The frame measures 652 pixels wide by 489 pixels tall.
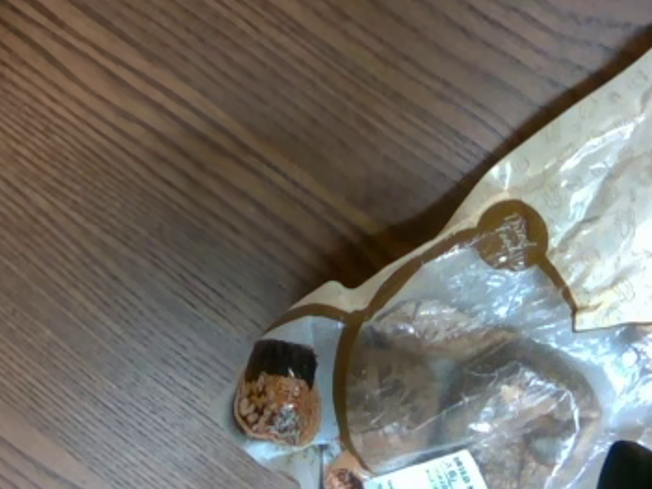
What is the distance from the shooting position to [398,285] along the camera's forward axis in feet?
0.663

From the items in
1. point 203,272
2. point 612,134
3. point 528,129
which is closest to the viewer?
point 612,134

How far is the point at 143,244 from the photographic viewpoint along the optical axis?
0.232m

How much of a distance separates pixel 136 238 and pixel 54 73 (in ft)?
0.231

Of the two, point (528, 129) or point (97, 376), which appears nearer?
point (528, 129)

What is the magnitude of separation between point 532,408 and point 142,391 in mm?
150

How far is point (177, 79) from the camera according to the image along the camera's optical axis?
0.219 metres

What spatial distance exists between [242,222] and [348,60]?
0.226ft

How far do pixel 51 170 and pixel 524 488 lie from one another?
21.0 centimetres

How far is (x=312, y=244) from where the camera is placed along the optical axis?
0.738 ft

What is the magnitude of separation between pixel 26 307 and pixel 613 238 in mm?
220

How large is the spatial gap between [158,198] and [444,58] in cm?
11.4

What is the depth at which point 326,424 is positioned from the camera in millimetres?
203

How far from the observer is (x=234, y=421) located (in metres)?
0.203

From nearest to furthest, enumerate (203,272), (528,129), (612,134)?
(612,134), (528,129), (203,272)

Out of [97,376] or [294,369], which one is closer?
[294,369]

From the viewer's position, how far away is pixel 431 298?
20.3 centimetres

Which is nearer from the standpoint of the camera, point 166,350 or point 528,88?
point 528,88

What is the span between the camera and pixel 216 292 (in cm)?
23.2

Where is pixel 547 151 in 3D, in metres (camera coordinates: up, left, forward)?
(0.029, -0.068, 0.197)

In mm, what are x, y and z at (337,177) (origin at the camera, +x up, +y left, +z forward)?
(24, -3, 220)

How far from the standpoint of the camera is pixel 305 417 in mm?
200

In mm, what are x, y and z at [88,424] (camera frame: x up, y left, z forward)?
(-78, 103, 249)
